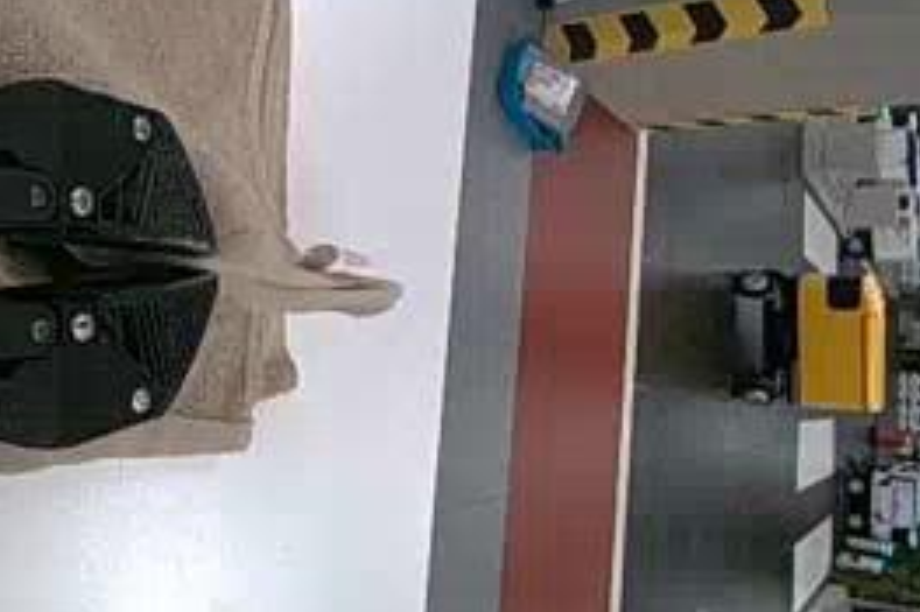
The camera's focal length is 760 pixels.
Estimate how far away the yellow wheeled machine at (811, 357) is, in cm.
402.3
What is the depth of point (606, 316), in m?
2.74
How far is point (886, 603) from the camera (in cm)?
700.0
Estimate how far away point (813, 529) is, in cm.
635.2
